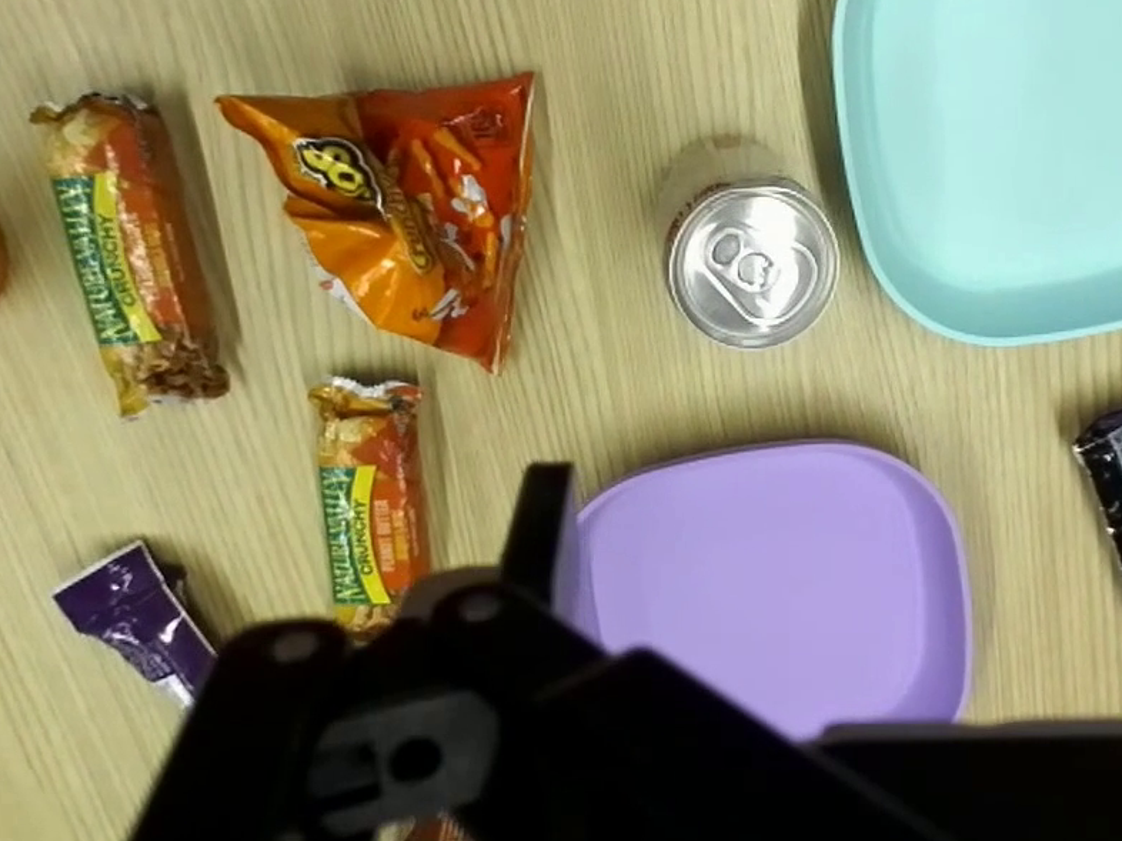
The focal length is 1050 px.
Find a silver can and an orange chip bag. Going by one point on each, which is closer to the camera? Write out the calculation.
Silver can: pixel (754, 263), depth ≈ 32.6 cm
Orange chip bag: pixel (426, 214), depth ≈ 37.1 cm
Depths: 32.6 < 37.1
Closer: silver can
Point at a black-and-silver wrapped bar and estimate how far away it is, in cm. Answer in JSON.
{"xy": [1118, 493], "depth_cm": 46.2}
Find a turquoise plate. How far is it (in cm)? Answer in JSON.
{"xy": [1067, 93], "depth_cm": 41.6}
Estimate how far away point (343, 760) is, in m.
0.108
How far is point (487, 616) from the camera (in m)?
0.115
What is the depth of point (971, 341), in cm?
42.4
